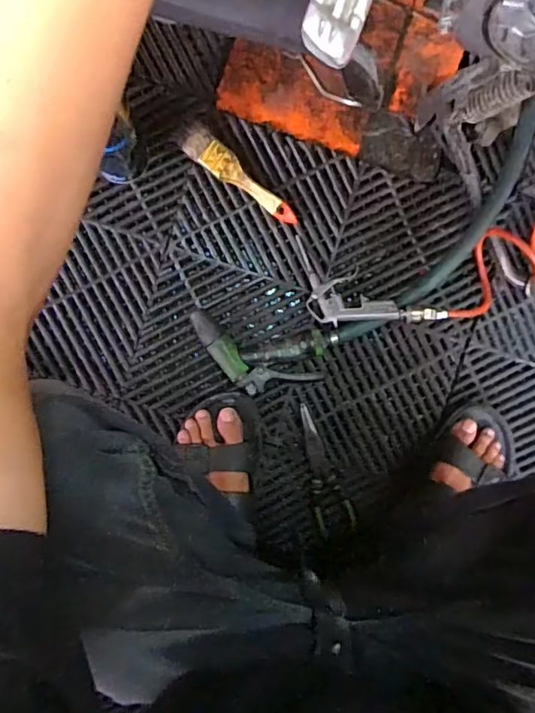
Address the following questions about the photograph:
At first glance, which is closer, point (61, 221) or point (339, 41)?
point (339, 41)

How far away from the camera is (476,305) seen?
67.9cm

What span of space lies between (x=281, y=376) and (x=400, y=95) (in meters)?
0.386

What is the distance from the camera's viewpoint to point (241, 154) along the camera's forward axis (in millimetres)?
648

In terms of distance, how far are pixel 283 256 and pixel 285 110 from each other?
17.9 cm

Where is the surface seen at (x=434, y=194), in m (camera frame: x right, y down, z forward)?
(0.213, -0.207, 0.667)

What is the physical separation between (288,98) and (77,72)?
53.4 cm

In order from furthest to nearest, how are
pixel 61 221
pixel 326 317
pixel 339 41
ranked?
pixel 326 317, pixel 61 221, pixel 339 41

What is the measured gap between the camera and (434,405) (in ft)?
2.246

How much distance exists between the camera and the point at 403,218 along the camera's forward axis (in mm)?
672

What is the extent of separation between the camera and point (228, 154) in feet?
2.073

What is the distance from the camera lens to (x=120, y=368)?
2.132 ft

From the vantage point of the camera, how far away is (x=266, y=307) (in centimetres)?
66.5

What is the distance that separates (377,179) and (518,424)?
36.3 cm

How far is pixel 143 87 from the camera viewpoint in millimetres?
640

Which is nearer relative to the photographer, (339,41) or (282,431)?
(339,41)

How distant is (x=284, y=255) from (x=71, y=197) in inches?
18.38

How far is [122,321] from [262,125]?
0.979 feet

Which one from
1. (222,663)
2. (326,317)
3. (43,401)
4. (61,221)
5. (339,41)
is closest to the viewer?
(339,41)

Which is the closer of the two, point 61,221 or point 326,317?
point 61,221

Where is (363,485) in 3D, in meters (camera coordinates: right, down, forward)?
(0.125, 0.168, 0.683)

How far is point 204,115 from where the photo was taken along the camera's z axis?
636mm

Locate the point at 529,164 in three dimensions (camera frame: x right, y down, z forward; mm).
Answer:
(332, -244, 664)
